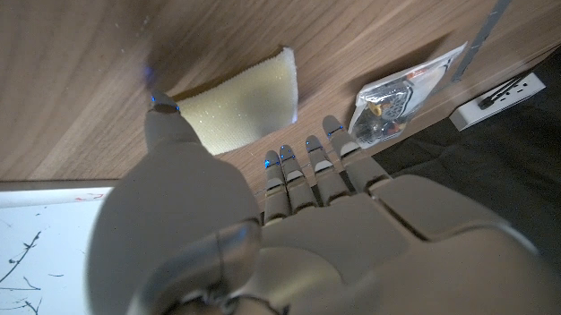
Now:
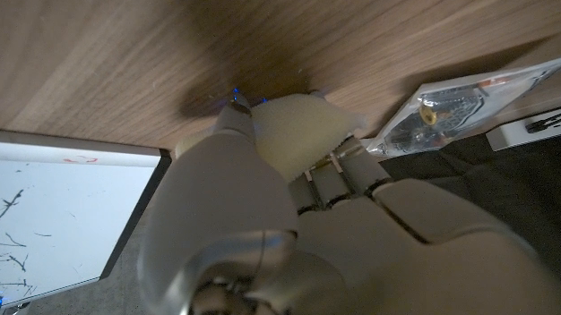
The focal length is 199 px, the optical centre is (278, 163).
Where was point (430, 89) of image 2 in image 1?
[369, 88]
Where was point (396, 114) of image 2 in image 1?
[353, 113]
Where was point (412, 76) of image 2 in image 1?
[354, 80]
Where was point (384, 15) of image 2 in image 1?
[310, 43]
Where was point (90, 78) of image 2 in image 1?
[99, 124]
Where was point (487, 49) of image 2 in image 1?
[405, 50]
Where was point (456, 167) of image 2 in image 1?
[431, 152]
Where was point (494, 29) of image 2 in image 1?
[400, 36]
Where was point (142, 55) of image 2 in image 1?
[136, 100]
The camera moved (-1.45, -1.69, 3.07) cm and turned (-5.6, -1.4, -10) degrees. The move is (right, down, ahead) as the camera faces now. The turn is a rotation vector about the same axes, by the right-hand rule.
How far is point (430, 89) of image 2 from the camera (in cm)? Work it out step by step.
Match in image 1: (369, 88)
Lens distortion: small, but non-square pixels can throw off triangulation
Depth by eye ≈ 16.6 cm
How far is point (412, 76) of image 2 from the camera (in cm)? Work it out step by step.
Match in image 1: (354, 80)
Lens distortion: small, but non-square pixels can throw off triangulation
Depth by eye ≈ 16.8 cm
